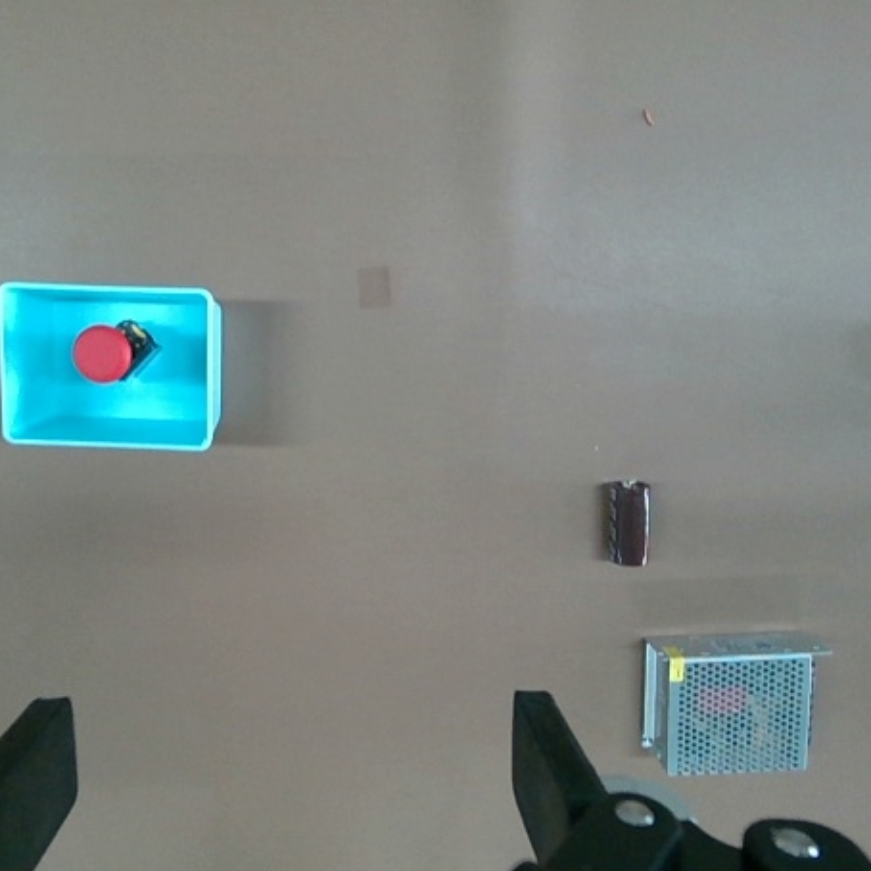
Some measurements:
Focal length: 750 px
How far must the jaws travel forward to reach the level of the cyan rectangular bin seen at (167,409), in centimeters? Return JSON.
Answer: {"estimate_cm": 41.5}
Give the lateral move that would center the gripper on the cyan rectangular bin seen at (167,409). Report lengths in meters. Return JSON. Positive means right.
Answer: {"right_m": -0.127}
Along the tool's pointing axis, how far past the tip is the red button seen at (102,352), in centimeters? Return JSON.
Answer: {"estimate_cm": 32.8}
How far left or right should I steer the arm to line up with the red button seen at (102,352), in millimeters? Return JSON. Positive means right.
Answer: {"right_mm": -149}
